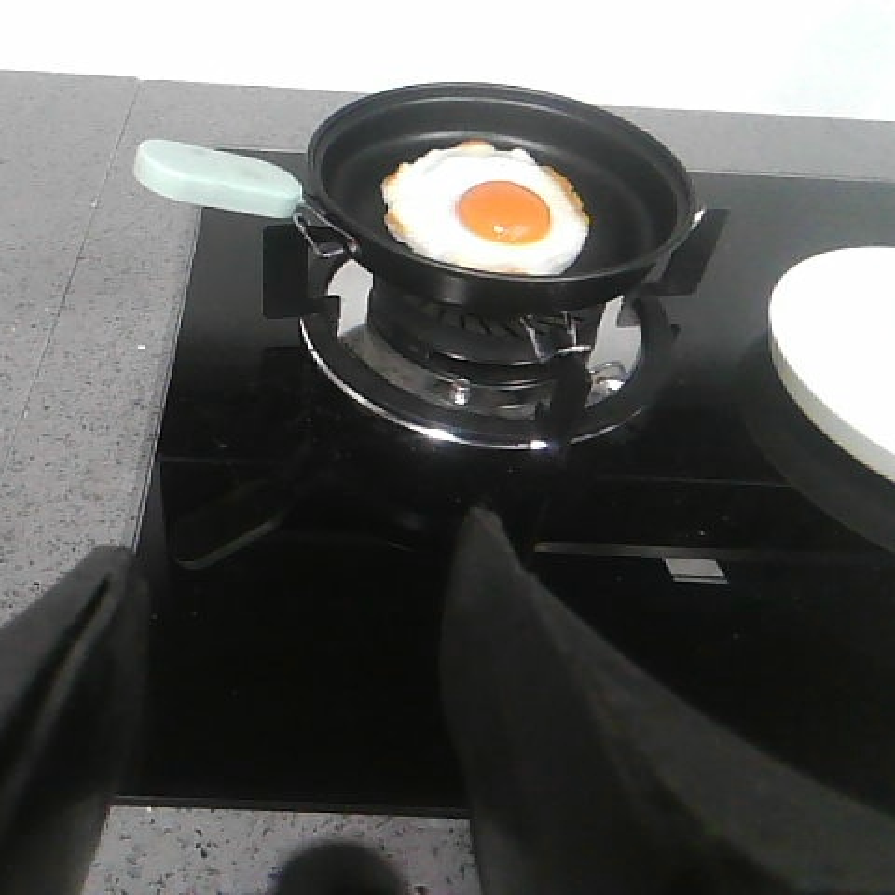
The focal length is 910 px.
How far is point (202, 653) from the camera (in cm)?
31.8
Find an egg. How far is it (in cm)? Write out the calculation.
Pixel: (476, 206)
Edges: (382, 186), (587, 225)
Size in the image = √((587 − 382)² + (225 − 186)²) = 209 px
Physical size ≈ 9.1 cm
Depth = focal length × physical size ÷ size in the image = 910 × 9.1 ÷ 209 = 39.6 cm
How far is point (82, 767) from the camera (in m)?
0.09
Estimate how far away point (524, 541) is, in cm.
36.0
